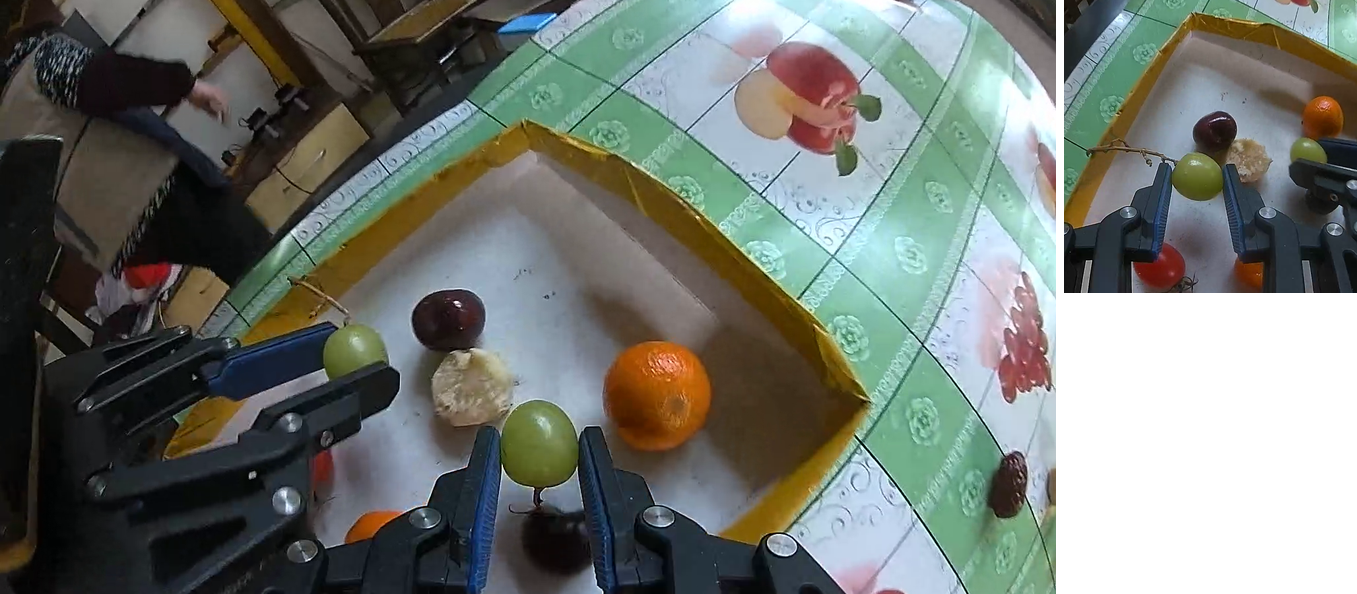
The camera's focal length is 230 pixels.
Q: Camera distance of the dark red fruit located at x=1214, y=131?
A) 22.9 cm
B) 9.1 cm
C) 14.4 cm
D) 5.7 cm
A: C) 14.4 cm
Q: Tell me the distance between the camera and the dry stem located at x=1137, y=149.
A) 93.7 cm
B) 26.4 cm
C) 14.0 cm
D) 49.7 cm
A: C) 14.0 cm
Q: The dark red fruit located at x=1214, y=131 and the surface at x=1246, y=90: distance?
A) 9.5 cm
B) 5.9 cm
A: B) 5.9 cm
